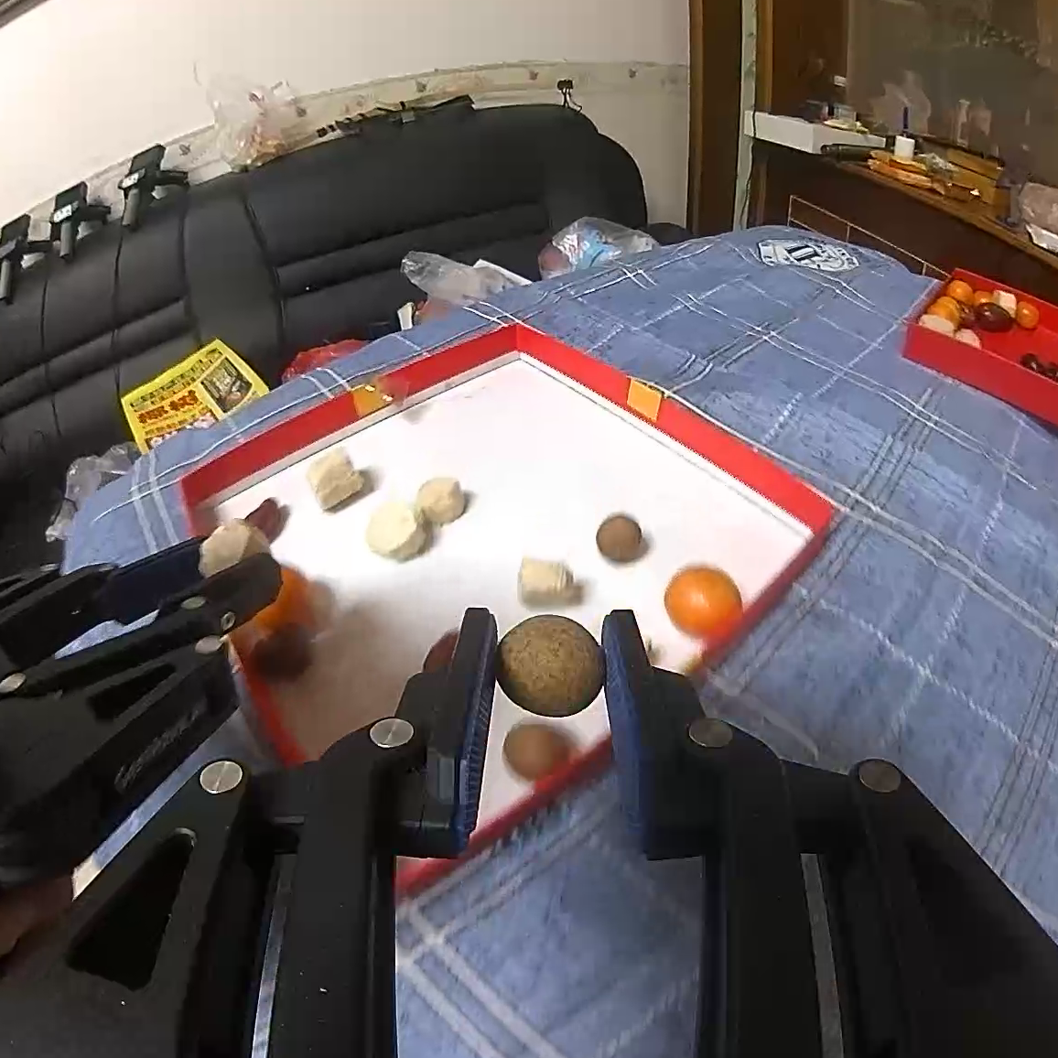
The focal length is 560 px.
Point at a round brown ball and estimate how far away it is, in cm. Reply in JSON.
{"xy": [550, 663], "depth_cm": 10.0}
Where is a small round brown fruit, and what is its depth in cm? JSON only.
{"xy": [534, 750], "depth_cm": 18.1}
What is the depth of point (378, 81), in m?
1.02
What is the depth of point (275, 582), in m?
0.18
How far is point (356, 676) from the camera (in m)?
0.22
